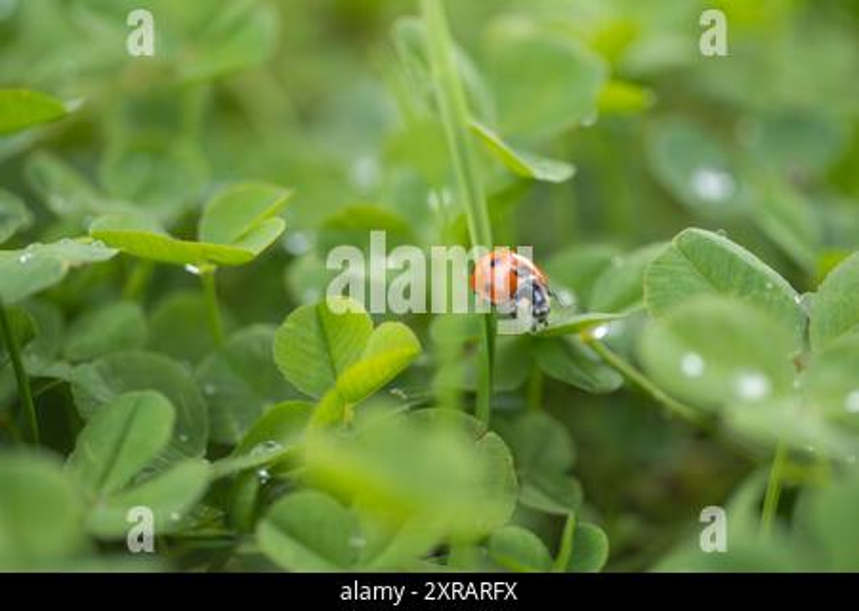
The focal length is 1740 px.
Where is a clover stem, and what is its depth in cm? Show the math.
Position in the image: (667, 398)
Edges: (583, 338), (758, 459)
Apparent span = √((758 − 583)² + (459 − 338)²) = 213 px
True span ≈ 1.7 cm
Distance from the camera = focal length × true span ÷ apparent span = 1740 × 1.7 ÷ 213 = 13.9 cm
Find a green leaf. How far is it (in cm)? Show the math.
Position in the image: (419, 470)
Edges: (306, 451), (516, 487)
Apparent span = √((516 − 306)² + (487 − 451)²) = 213 px
True span ≈ 1.3 cm
Distance from the camera = focal length × true span ÷ apparent span = 1740 × 1.3 ÷ 213 = 10.6 cm
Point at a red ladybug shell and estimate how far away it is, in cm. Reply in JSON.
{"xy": [502, 275], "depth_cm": 13.7}
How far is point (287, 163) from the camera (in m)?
0.180
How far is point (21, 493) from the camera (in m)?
0.108
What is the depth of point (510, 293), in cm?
13.7
